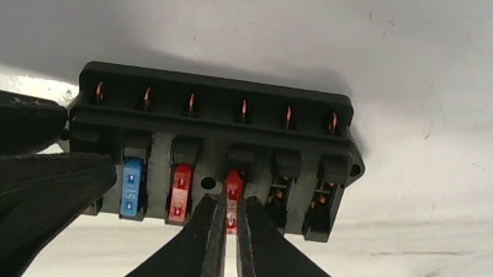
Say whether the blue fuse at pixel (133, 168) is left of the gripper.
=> yes
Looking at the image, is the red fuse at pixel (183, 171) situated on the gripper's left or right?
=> That's left.
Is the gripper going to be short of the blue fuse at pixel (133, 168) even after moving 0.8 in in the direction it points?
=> no
